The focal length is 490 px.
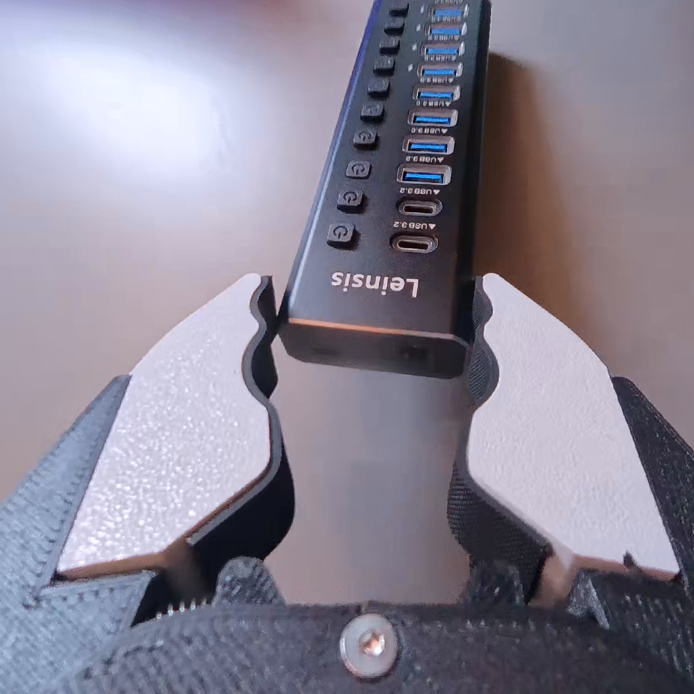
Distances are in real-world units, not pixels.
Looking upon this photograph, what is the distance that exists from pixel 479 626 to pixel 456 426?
0.125m

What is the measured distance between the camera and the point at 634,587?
60 millimetres

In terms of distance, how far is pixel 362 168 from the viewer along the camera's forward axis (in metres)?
0.144

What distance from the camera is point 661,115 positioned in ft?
0.616

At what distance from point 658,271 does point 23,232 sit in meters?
0.272

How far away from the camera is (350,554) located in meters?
0.172

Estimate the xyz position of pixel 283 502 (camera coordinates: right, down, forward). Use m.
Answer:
(-0.010, 0.024, 0.079)

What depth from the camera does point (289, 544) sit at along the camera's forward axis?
176mm

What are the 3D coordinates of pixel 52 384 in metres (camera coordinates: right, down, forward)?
(-0.120, 0.014, 0.207)

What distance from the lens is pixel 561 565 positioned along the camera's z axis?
0.063 metres

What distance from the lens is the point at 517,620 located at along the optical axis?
53mm

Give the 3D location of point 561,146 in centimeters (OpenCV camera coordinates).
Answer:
(9.0, -8.4, 19.2)

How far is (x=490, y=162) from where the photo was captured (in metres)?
0.196

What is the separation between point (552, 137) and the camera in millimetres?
194

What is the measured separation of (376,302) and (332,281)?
1.3 centimetres
